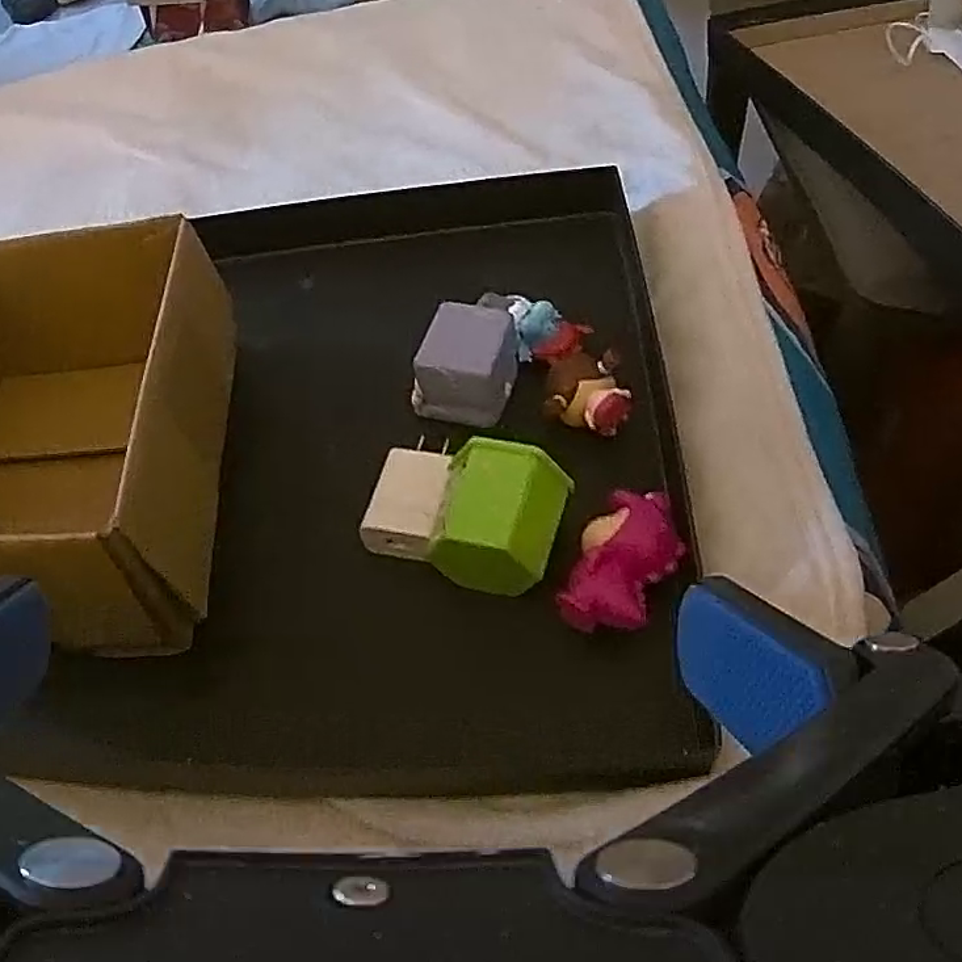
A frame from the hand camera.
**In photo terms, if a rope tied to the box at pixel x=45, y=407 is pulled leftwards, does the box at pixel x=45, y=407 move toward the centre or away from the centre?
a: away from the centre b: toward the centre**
a

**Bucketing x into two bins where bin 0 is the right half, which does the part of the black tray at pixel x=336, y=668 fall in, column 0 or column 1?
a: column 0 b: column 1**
b

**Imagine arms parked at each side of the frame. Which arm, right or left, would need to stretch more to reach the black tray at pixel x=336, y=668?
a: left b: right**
b

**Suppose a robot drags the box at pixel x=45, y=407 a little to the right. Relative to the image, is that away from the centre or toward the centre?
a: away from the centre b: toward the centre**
b

